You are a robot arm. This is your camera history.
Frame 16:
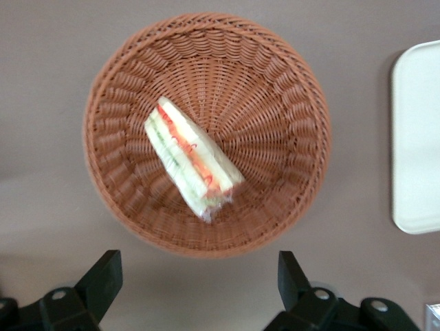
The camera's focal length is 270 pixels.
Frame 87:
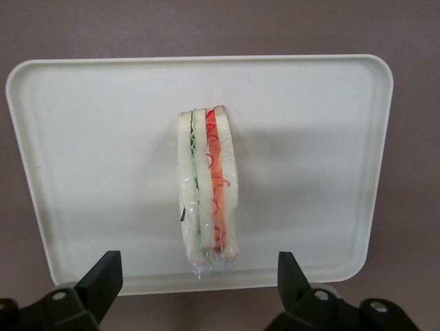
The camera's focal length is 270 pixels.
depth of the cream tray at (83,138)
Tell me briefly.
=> The cream tray at (83,138) sits 27.1 centimetres from the camera.
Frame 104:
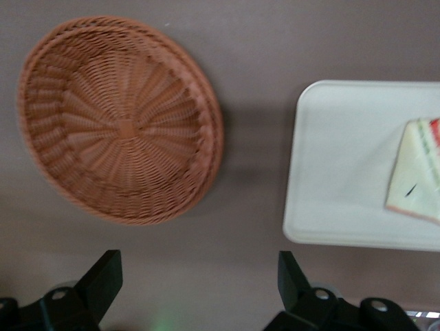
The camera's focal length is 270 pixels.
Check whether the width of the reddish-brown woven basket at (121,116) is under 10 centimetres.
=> no
